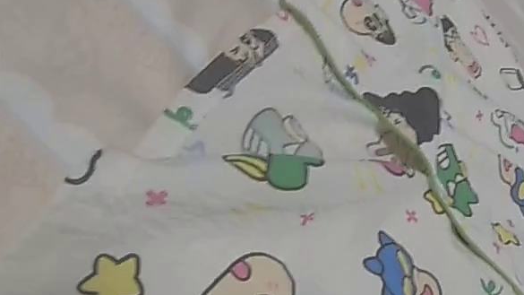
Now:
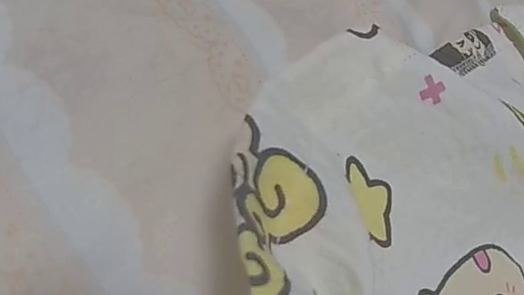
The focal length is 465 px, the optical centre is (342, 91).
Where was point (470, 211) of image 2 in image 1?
[218, 230]
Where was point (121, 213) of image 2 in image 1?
out of view
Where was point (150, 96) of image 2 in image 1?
out of view
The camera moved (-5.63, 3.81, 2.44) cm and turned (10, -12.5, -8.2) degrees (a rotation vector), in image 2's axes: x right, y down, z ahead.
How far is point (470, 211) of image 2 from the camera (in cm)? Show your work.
In image 1: (218, 230)
Lens distortion: too large to triangulate
Depth by eye ≈ 13.2 cm
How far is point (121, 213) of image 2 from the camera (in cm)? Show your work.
In image 1: out of view, so can't triangulate
Depth by eye ≈ 9.5 cm
